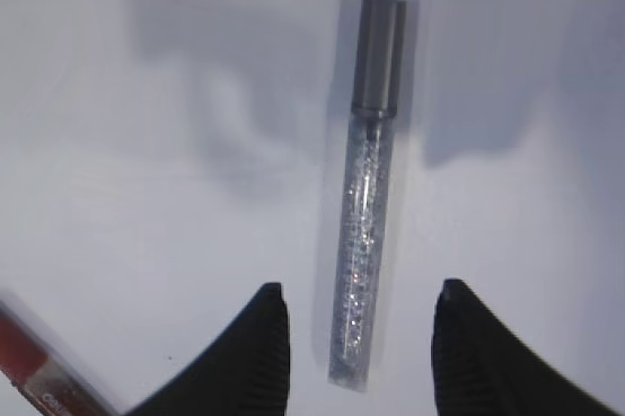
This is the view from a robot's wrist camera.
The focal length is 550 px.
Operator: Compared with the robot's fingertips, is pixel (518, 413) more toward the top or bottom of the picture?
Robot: Bottom.
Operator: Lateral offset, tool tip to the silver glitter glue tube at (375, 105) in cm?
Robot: 0.6 cm right.
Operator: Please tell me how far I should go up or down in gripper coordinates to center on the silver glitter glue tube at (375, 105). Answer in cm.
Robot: 2.6 cm up.
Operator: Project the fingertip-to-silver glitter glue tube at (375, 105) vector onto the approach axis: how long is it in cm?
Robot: 5.9 cm.
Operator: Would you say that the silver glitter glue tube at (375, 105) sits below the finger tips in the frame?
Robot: No.
